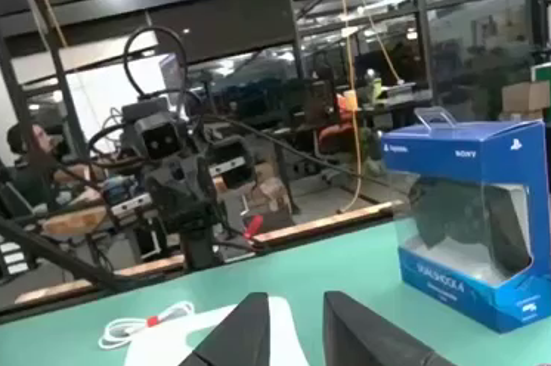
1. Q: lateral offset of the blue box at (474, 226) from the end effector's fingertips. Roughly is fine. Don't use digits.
Right by nineteen centimetres
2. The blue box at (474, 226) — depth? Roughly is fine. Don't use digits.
Forty-six centimetres
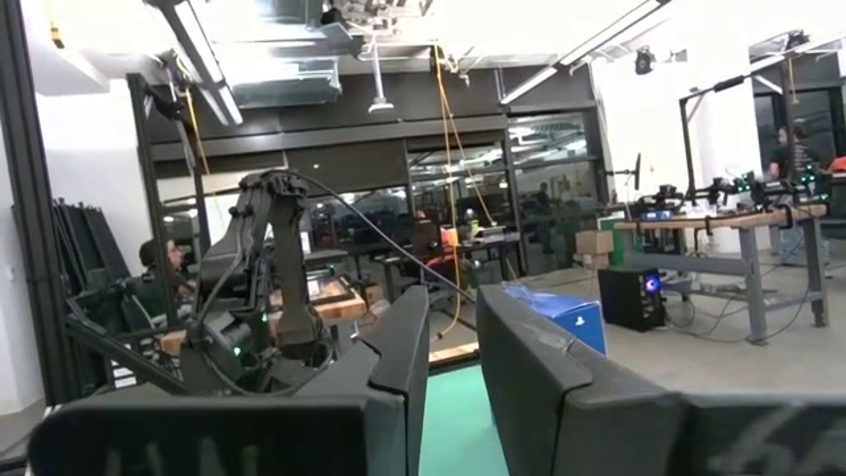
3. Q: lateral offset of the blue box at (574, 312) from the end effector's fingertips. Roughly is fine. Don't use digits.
Right by fifteen centimetres
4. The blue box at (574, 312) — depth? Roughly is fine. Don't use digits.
Forty-six centimetres
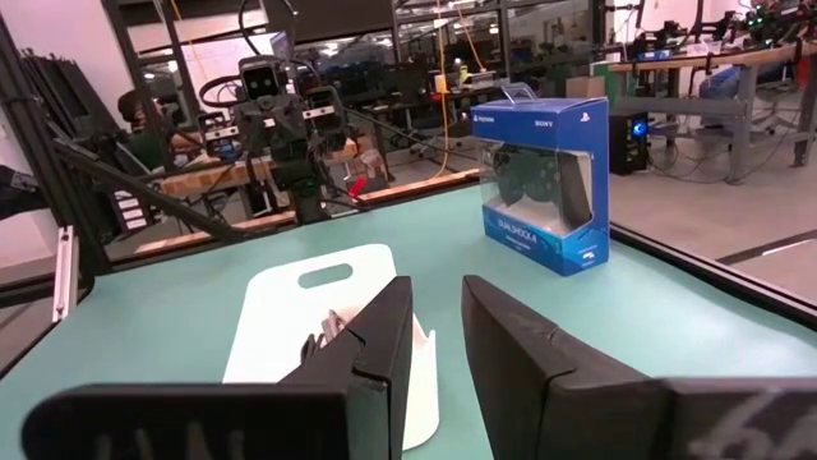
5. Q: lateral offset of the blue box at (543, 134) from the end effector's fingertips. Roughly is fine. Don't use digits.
Right by thirteen centimetres
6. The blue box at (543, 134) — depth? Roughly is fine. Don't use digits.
Forty-three centimetres
